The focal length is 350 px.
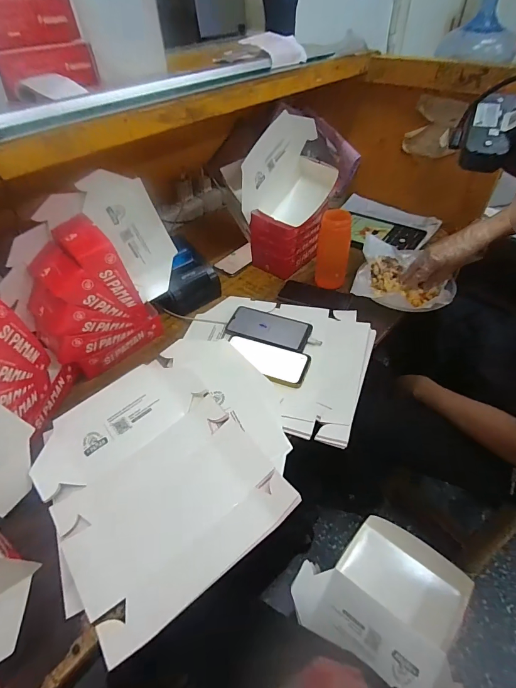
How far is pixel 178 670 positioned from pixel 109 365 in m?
0.501

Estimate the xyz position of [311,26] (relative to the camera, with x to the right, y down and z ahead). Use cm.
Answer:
(25.5, -152.8, 169.6)

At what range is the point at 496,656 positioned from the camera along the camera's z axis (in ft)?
3.241

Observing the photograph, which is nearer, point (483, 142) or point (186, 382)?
point (483, 142)

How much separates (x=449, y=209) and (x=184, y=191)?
2.536 ft

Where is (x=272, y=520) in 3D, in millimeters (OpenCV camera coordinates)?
(19, 237, 474)

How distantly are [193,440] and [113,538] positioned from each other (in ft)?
0.550

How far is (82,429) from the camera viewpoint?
0.565 meters

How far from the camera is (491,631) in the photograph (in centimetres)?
101.7

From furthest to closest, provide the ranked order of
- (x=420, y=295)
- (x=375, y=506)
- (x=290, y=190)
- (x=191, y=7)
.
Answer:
1. (x=191, y=7)
2. (x=375, y=506)
3. (x=290, y=190)
4. (x=420, y=295)

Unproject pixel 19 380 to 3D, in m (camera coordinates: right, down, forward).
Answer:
(-0.362, 0.055, 0.535)

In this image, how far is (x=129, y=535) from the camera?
48.8cm

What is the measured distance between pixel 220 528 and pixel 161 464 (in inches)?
5.33

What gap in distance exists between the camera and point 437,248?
0.753 metres

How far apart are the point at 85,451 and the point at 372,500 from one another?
36.06 inches

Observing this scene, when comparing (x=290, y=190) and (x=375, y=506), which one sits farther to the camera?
(x=375, y=506)

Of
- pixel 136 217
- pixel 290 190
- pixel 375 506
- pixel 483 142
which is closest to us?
pixel 483 142

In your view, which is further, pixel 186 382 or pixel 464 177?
pixel 464 177

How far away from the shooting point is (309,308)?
0.775 meters

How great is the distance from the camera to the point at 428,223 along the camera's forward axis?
100.6 cm

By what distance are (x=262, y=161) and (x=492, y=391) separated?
0.708 metres

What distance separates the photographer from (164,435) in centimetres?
57.3

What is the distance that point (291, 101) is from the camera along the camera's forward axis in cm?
107.4
